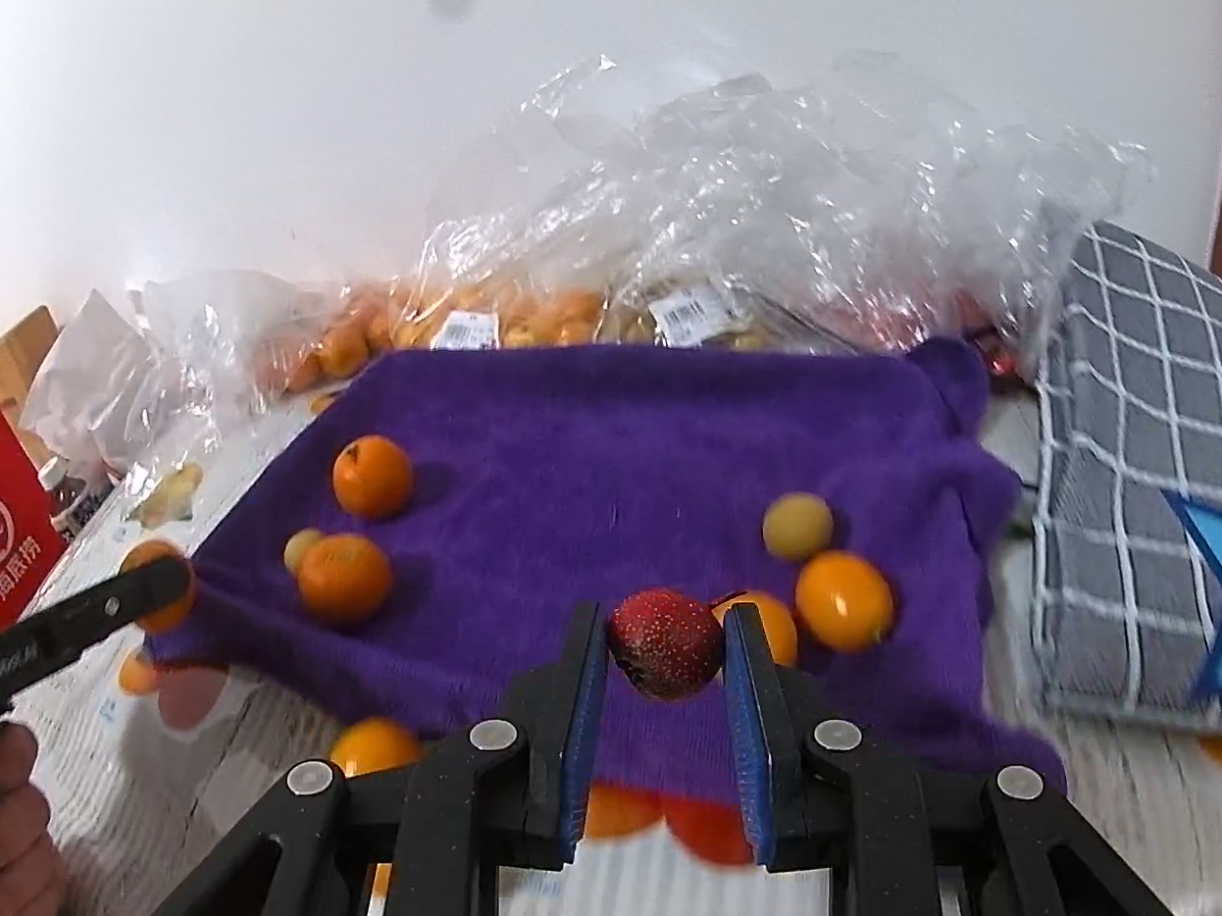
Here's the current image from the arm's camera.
Using a camera frame where z increases straight out from the lens, is the z value of the small red fruit at pixel (664, 643) smaller than that of the kumquats at pixel (845, 599)?
=> yes
If the camera moved only as far as the kumquats at pixel (845, 599) is away, would it still fall short of the small red fruit at pixel (664, 643)?
=> no
To drag the kumquats at pixel (845, 599) away from the centre of the photo, which way should it be pulled, left or right?
=> right
